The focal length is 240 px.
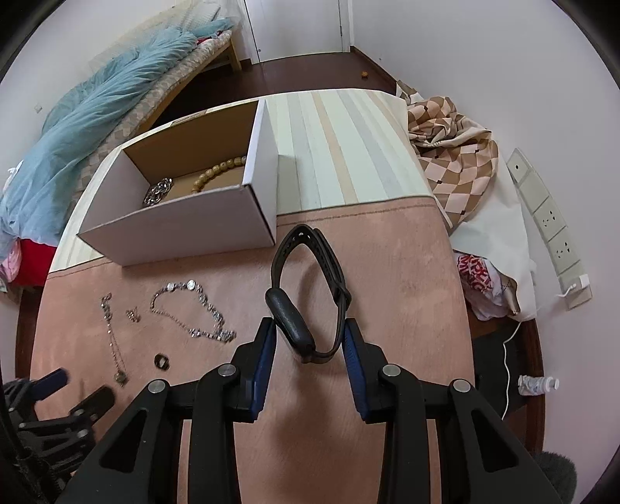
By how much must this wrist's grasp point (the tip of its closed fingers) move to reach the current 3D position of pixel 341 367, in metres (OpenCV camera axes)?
(0.021, 0.031, 0.015)

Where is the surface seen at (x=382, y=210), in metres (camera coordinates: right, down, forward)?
(0.064, -0.046, 0.194)

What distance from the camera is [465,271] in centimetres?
45.9

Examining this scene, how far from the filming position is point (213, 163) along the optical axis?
0.776ft

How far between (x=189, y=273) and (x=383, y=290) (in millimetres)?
158

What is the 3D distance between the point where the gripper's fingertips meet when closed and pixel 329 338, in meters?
0.03

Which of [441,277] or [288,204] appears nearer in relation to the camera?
[441,277]

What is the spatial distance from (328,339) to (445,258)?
0.11 m

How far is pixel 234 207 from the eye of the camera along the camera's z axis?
0.14 meters

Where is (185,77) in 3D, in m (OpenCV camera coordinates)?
(-0.546, -0.830, 0.716)

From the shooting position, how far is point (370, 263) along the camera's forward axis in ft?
0.57

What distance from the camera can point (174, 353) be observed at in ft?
0.52

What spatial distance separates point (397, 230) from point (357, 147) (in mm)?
112

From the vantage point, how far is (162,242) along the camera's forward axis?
0.17 meters

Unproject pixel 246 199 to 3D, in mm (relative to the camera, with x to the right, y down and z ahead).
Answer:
(-36, -38, 134)

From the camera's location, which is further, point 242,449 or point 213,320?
point 213,320

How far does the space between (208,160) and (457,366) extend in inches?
11.86

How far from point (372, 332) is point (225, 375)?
10.7cm

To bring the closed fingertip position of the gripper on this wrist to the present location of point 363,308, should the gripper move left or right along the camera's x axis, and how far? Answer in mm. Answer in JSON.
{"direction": "right", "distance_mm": 37}

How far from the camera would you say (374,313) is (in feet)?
0.52

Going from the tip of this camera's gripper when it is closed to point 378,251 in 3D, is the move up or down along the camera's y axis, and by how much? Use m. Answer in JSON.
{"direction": "up", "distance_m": 0.046}

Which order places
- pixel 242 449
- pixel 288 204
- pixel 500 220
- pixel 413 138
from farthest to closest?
pixel 413 138 > pixel 500 220 > pixel 288 204 > pixel 242 449

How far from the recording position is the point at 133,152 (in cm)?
19.7

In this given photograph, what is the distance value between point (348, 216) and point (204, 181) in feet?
0.52

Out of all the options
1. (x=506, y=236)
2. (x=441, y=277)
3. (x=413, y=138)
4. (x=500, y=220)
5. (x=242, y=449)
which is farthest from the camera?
(x=413, y=138)

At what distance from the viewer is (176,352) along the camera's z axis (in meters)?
0.16

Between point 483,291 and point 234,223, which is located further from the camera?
point 483,291
